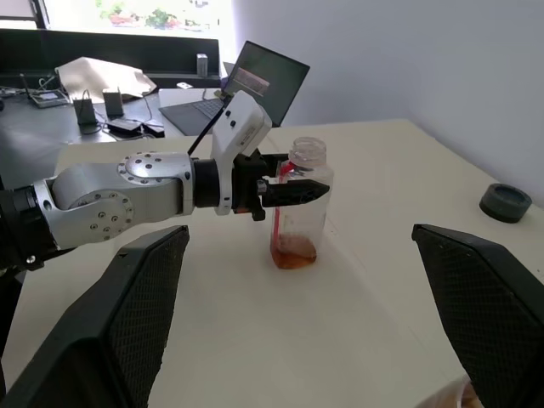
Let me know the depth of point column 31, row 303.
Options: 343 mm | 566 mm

343 mm

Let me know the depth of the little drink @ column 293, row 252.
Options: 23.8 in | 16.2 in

16.2 in

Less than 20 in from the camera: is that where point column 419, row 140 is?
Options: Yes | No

No

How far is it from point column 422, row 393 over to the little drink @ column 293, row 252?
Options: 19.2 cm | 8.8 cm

19.2 cm

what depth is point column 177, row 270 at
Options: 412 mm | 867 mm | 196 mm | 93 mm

93 mm

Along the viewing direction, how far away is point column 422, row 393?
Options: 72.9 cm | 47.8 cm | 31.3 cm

31.3 cm

